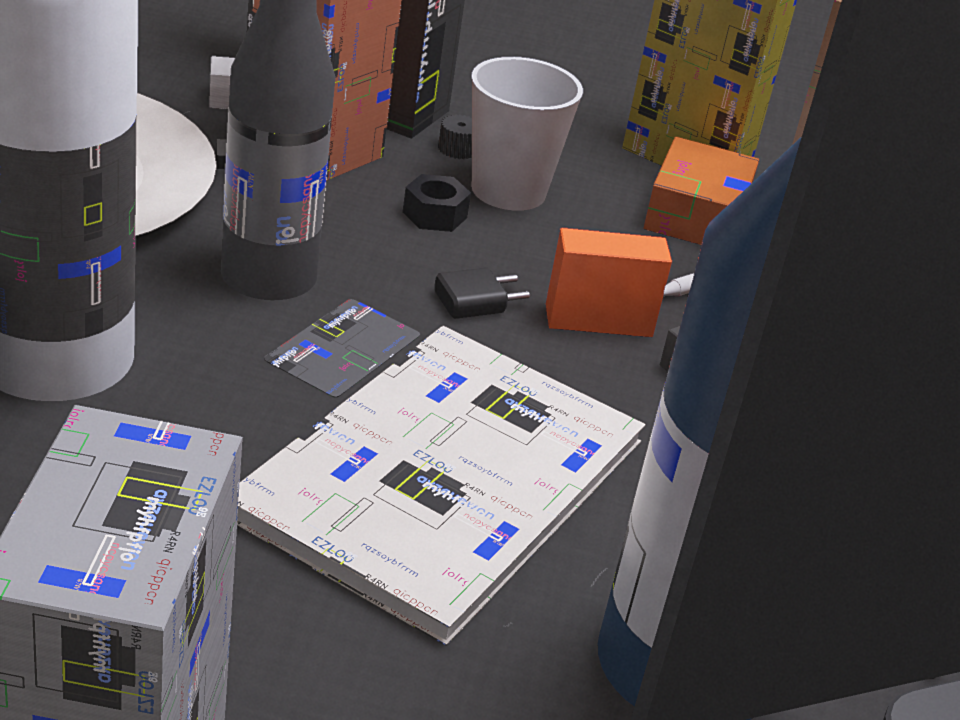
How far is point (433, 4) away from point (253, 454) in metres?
0.400

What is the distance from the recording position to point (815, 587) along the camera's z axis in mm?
511

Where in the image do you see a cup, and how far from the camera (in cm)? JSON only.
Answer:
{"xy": [517, 131], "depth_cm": 103.4}

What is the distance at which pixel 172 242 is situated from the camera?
0.989 meters

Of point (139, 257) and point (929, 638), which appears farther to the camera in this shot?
point (139, 257)

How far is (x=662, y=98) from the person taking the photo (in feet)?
3.727

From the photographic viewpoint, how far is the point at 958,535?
0.523m

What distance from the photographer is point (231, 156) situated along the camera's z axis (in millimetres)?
910

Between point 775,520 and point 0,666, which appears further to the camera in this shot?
point 0,666

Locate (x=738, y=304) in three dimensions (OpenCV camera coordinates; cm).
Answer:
(9.9, -2.1, 60.0)

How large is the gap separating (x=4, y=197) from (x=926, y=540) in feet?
1.583

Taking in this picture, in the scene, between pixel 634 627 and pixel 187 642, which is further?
pixel 634 627

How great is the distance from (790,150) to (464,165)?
1.781 feet

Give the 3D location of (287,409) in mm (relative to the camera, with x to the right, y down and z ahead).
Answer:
(-107, 28, 870)

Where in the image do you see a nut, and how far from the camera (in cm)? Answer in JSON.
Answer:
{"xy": [436, 202], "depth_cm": 103.4}

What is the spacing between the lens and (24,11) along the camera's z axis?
714mm

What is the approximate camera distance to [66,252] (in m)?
0.794

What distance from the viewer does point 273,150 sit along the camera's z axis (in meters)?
0.891

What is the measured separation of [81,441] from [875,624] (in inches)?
11.37
